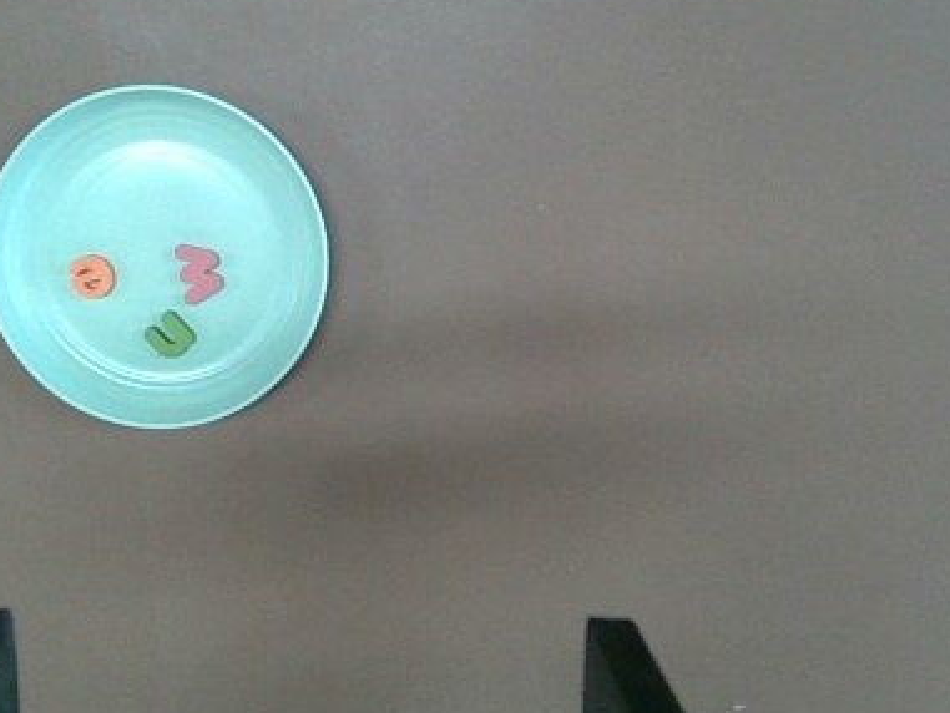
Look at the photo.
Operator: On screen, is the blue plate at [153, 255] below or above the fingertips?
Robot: Above.
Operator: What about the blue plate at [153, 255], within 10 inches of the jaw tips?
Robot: No.
